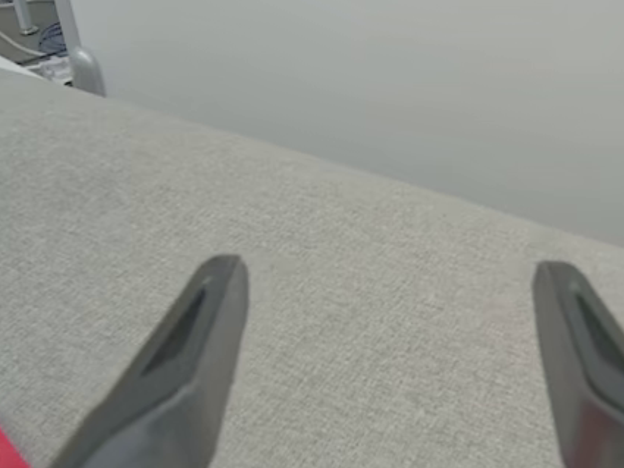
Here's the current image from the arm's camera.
Measure the straight-line distance from the surface at 455,434 to the surface at 621,226. Tell me briefly.

Somewhere around 39.3 centimeters.

Measure the straight-line distance from the surface at 405,344 to the surface at 231,145. Tell me briefly.

Somewhere around 21.6 centimeters.

Measure the straight-line distance from the surface at 344,445 to the surface at 474,75. Tell me briefly.

Somewhere around 40.6 centimeters.

How far away from the viewer does the surface at 433,141 sit? Tell me briefly.

Looks like 66.1 centimeters.

Who's farther from the camera here, the surface at 455,434 or the surface at 621,226? Tell me briefly.

Probably the surface at 621,226.

Tell me the distance from the camera to the surface at 231,145. Tell me briefly.

Depth: 48.0 centimeters.

